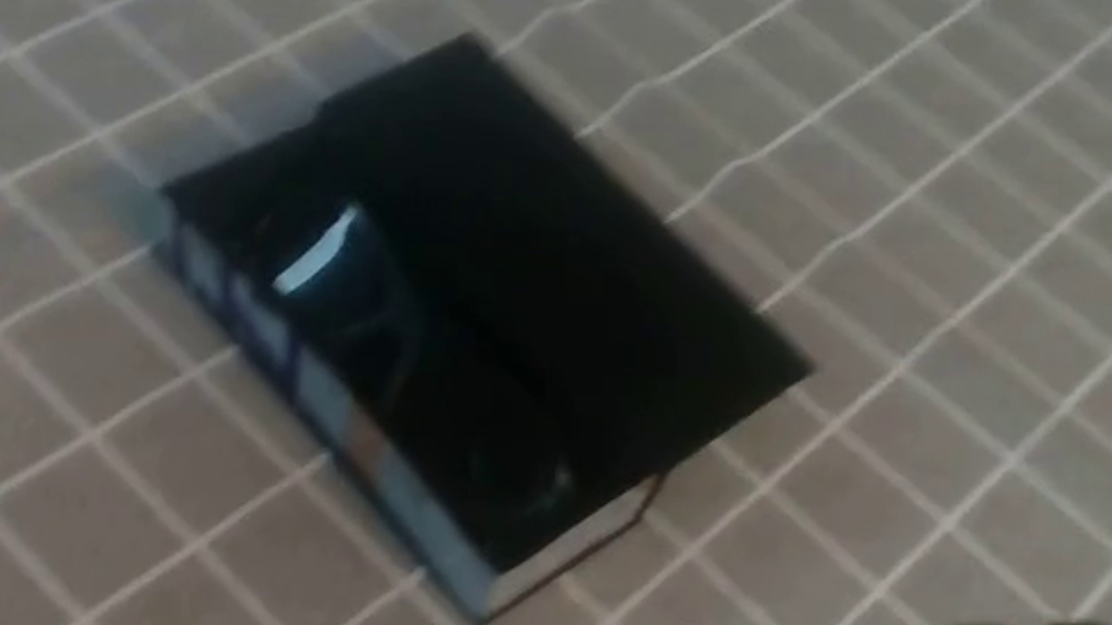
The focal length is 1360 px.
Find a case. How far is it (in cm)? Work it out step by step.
Location: (578, 326)
Opposite edges: (312, 112), (650, 503)
Apparent span = sqrt((650 - 312)^2 + (503 - 112)^2) = 517 px
Physical span: about 16.5 cm
Distance = focal length * physical span / apparent span = 1360 * 16.5 / 517 = 43.4 cm
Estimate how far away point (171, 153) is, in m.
0.465
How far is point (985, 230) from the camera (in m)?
0.520
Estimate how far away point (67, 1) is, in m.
0.491
